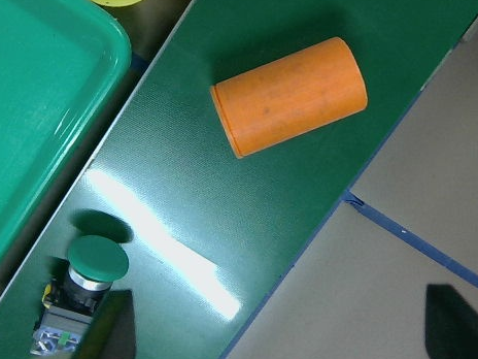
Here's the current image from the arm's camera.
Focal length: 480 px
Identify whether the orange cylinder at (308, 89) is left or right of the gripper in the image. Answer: Right
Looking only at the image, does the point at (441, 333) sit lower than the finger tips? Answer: Yes
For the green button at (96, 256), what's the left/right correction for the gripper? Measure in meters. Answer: Left: 0.104 meters
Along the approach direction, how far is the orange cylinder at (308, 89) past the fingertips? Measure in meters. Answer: About 0.111 meters
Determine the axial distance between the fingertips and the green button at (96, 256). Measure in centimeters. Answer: About 13.9 centimeters
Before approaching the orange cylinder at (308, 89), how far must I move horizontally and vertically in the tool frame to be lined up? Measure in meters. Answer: Right: 0.025 meters, up: 0.065 meters
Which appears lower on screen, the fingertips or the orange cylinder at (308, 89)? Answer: The fingertips
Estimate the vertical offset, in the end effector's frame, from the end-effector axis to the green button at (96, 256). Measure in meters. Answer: Down: 0.041 meters
